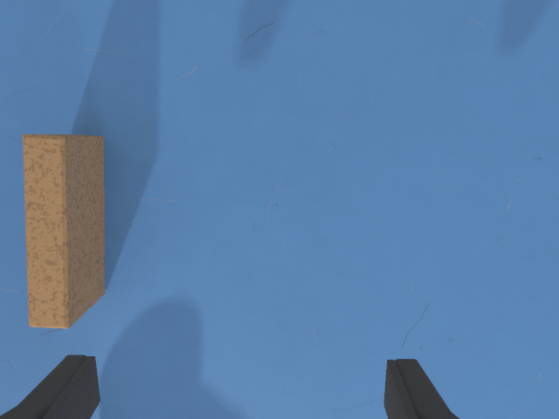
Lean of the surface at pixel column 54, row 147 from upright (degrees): 90
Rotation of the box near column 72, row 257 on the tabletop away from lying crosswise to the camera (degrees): 87
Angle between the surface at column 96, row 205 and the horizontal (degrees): 90
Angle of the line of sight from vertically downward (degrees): 9
